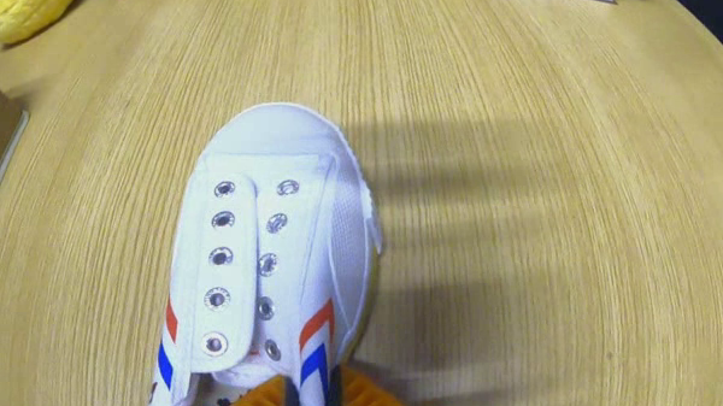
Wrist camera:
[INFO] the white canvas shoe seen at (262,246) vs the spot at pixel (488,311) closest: The white canvas shoe seen at (262,246)
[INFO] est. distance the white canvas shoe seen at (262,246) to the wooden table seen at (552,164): 0.172 m
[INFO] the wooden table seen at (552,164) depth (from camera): 0.215 m
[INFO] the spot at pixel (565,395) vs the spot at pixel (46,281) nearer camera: The spot at pixel (565,395)
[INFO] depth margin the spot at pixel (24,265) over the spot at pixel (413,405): 0.036 m
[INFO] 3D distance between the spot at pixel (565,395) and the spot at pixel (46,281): 0.303 m
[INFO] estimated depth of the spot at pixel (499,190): 0.207 m
